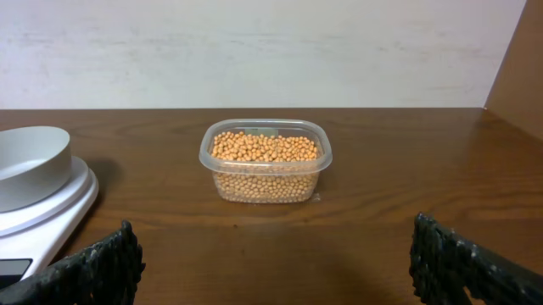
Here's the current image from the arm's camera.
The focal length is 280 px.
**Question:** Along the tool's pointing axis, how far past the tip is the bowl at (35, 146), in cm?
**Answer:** roughly 22.3 cm

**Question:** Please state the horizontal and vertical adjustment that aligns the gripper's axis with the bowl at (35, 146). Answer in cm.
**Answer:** 28.0 cm to the left and 5.9 cm down

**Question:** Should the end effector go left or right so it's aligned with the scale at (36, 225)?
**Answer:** left

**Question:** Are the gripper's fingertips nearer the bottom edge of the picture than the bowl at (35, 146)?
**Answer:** yes

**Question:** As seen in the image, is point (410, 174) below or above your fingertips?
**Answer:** above

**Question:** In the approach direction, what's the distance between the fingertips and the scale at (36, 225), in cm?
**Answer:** roughly 14.6 cm

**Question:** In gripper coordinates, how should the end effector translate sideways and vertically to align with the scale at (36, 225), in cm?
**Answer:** 23.5 cm to the left and 11.2 cm down

